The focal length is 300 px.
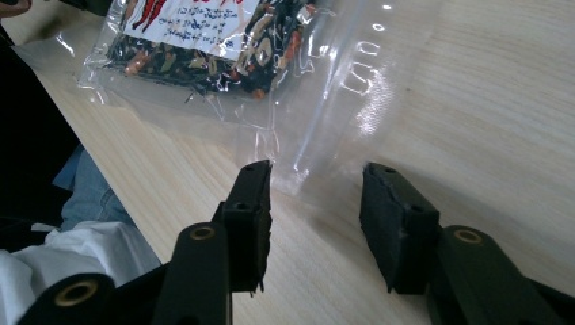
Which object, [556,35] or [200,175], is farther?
[200,175]

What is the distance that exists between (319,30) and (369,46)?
2.8cm

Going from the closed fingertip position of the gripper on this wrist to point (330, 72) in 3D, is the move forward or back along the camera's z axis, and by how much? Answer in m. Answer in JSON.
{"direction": "forward", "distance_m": 0.021}

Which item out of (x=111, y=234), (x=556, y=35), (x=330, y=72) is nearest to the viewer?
(x=556, y=35)

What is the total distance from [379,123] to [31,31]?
418 millimetres

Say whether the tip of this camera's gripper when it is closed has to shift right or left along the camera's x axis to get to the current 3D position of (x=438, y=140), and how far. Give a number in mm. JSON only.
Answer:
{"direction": "right", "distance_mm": 46}

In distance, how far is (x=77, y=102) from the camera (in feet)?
0.804

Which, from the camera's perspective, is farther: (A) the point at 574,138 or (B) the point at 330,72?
(B) the point at 330,72

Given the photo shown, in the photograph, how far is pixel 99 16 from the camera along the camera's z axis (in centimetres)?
25.9

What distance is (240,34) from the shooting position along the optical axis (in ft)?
0.509

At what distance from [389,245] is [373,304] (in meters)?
0.042

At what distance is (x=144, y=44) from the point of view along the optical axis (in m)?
0.191

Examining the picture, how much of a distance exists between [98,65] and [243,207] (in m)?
0.231

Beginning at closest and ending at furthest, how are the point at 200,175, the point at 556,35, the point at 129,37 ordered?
the point at 556,35
the point at 200,175
the point at 129,37

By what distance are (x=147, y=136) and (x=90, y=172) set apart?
0.239 metres

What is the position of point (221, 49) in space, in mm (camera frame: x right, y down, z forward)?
(-35, -62, 159)

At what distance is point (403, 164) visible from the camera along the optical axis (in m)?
0.109

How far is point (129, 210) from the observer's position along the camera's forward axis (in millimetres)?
181

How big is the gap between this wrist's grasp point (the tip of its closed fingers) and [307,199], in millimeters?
14

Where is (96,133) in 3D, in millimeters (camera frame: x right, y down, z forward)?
(-142, -23, 219)

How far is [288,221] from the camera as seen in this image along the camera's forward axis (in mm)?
127

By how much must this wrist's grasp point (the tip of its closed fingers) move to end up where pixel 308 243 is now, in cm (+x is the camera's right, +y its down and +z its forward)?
(0.0, 2.4, 0.8)

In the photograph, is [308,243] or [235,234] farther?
[308,243]

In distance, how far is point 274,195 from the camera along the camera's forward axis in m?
0.133

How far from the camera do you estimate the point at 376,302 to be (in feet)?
0.339

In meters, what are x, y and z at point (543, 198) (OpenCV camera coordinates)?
(0.077, 0.011, 0.088)

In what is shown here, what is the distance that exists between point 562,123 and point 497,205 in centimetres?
3.1
